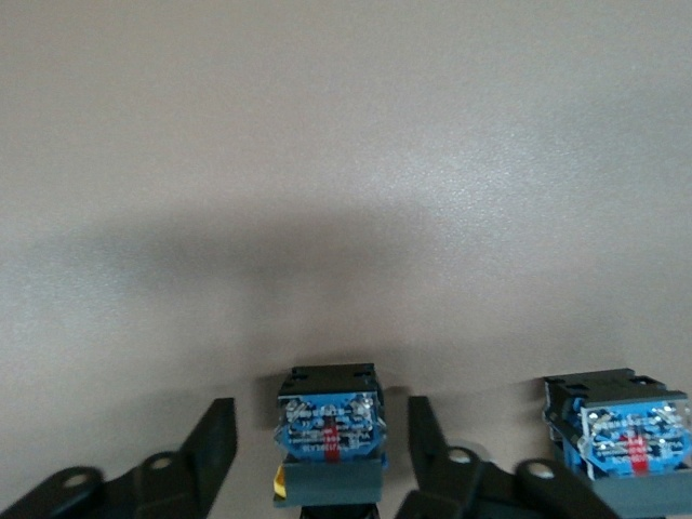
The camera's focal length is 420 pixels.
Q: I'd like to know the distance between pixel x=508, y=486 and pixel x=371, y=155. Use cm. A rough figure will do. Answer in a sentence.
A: Going straight from pixel x=508, y=486 to pixel x=371, y=155 covers 11 cm.
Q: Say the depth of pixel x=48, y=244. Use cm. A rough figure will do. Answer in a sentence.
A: Along the camera's viewing axis, pixel x=48, y=244 is 16 cm out.
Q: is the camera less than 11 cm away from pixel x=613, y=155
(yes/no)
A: no
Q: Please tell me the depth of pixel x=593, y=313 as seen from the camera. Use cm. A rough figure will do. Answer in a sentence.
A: Pixel x=593, y=313 lies at roughly 16 cm from the camera.
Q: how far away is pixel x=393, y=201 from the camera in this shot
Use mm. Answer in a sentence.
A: From the viewpoint of this photo, pixel x=393, y=201 is 155 mm away.
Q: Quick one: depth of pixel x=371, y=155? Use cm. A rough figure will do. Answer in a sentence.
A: Looking through the camera, pixel x=371, y=155 is about 15 cm away.
